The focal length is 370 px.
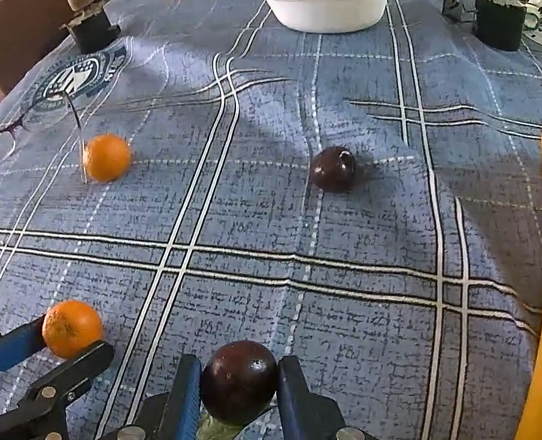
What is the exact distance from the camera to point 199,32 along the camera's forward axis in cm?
39.3

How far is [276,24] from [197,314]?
32.7 cm

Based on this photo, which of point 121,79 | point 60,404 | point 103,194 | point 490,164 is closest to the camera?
point 60,404

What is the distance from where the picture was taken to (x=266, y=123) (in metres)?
0.266

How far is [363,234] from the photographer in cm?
19.9

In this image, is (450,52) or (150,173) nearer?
(150,173)

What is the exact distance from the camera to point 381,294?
6.96 inches

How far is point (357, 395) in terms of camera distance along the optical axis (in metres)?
0.148

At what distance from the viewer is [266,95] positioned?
0.256m

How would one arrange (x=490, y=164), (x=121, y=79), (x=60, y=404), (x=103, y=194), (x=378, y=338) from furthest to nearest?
1. (x=121, y=79)
2. (x=103, y=194)
3. (x=490, y=164)
4. (x=378, y=338)
5. (x=60, y=404)

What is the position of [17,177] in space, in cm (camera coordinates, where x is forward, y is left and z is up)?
(29.7, 24.5, 5.0)

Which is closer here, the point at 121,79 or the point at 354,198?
the point at 354,198

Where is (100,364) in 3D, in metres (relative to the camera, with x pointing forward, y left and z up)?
(0.163, 0.087, -0.073)

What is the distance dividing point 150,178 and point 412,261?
0.604ft

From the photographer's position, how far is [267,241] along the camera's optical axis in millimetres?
207

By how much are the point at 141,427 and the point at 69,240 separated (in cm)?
20.1

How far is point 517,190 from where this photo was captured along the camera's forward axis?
20.0cm

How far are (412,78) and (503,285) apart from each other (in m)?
0.195

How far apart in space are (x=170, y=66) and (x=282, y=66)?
113 mm

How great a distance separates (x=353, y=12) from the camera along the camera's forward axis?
298mm

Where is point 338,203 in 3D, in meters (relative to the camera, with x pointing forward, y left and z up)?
(0.214, -0.040, 0.010)

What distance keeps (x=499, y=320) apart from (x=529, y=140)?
5.94 inches

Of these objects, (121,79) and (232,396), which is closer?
(232,396)
